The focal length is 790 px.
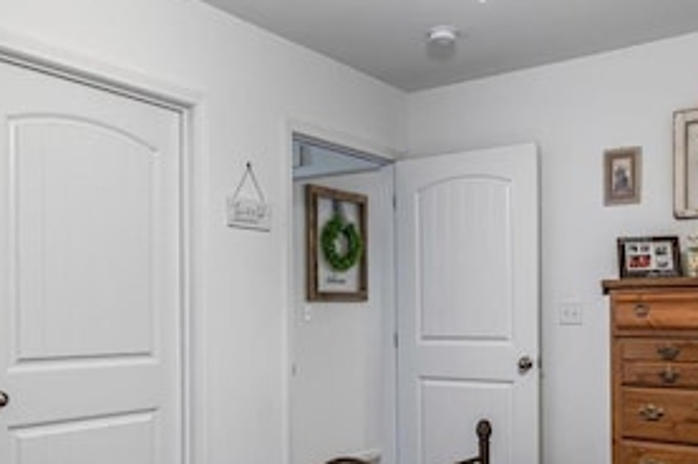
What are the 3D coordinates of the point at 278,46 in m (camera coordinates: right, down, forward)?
(-0.29, -0.79, 3.59)

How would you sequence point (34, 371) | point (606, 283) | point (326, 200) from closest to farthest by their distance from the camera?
point (34, 371)
point (606, 283)
point (326, 200)

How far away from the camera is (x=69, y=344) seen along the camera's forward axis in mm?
2722

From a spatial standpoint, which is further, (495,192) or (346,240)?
(346,240)

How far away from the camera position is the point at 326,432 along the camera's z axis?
494cm

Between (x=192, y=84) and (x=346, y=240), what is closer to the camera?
(x=192, y=84)

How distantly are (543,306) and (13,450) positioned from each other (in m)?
2.39

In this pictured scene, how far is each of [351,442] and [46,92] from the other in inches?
124

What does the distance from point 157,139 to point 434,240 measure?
1.53 metres

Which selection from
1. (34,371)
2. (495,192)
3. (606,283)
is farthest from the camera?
(495,192)

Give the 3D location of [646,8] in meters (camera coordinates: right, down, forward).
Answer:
(1.20, -0.89, 3.20)

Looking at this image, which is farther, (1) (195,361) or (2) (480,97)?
(2) (480,97)

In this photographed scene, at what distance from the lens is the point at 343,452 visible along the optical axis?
16.6 ft

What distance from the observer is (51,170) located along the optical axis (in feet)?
9.03

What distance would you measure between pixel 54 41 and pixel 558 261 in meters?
2.35

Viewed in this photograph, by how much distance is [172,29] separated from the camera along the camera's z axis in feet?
10.3

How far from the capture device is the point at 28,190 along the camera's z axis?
8.79 ft

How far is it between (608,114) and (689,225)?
0.66 m

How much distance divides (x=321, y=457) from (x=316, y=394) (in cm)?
40

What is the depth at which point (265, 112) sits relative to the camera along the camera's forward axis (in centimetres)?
350

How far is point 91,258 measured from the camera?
2821 mm

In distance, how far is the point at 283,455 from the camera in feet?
11.0

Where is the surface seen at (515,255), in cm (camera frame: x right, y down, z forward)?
(81, 12, 374)
